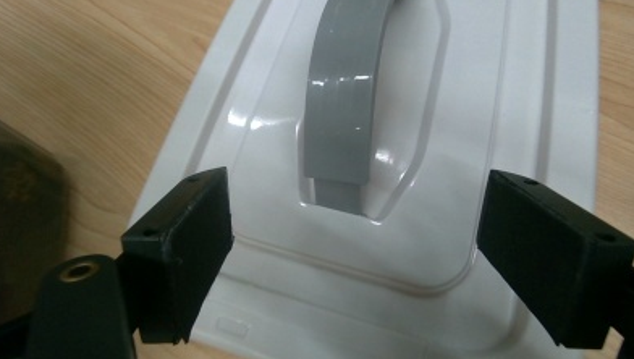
Is it the rectangular lid near (x=397, y=181) or the spot at (x=62, y=99) that's closer to the camera?
(1) the rectangular lid near (x=397, y=181)
(2) the spot at (x=62, y=99)
(1)
Is it the spot at (x=28, y=75) or the spot at (x=7, y=236) that's closer to the camera?
(1) the spot at (x=7, y=236)
(2) the spot at (x=28, y=75)
(1)
Is it the spot at (x=99, y=277) or the spot at (x=413, y=80) that's closer to the camera?
(1) the spot at (x=413, y=80)
(2) the spot at (x=99, y=277)
(2)
What's the distance from my viewpoint to the spot at (x=44, y=207)?
(1) 0.23 m
(2) 0.15 m
(2)
